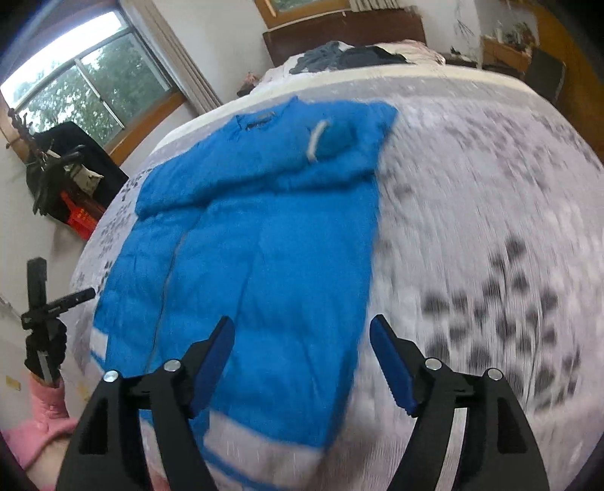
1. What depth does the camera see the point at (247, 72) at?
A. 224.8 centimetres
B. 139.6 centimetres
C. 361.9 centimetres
A
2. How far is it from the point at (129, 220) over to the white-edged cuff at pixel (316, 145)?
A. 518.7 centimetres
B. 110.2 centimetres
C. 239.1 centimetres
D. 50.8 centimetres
D
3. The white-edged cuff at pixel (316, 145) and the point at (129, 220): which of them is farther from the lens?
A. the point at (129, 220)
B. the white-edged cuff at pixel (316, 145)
A
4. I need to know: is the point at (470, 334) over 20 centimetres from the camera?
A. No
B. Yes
A
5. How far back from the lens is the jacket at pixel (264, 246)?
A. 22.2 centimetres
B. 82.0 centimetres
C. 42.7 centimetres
A
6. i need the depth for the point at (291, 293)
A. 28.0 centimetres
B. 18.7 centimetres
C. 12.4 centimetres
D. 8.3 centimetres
B
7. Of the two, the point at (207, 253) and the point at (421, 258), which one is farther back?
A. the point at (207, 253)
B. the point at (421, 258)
A
